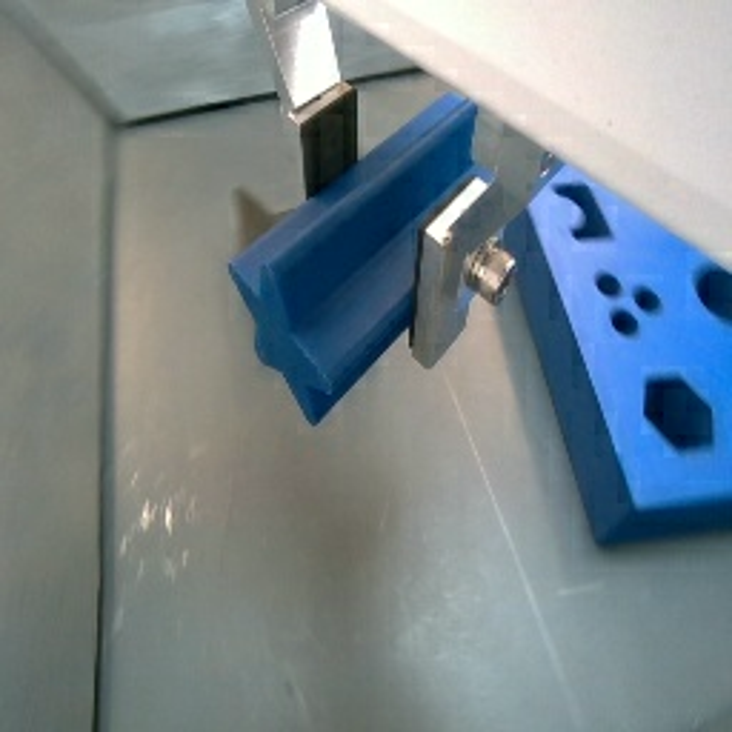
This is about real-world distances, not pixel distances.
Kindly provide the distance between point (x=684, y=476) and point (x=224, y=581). About 27.3 centimeters.
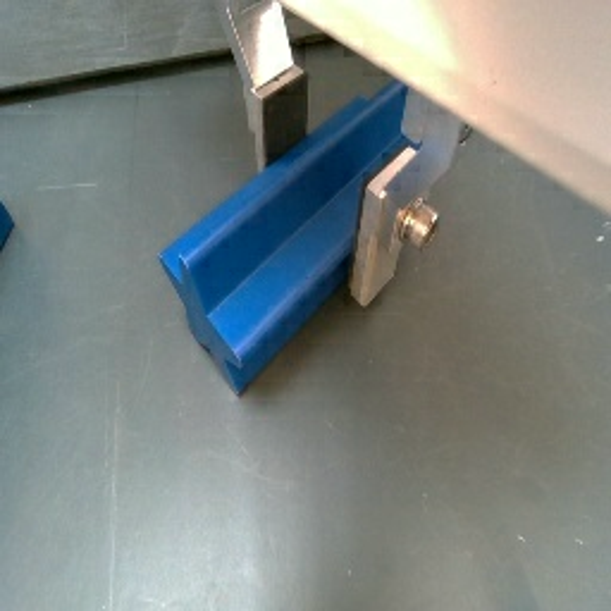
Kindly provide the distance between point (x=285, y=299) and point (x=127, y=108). About 15.7 centimeters.
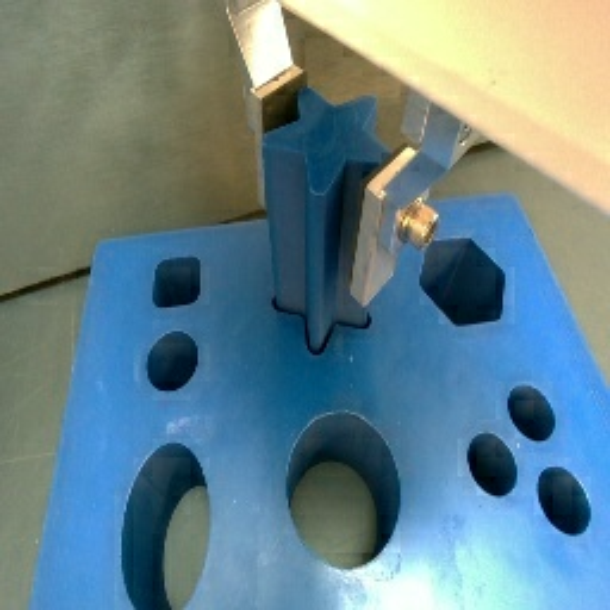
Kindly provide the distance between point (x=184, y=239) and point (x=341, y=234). About 9.7 centimeters.
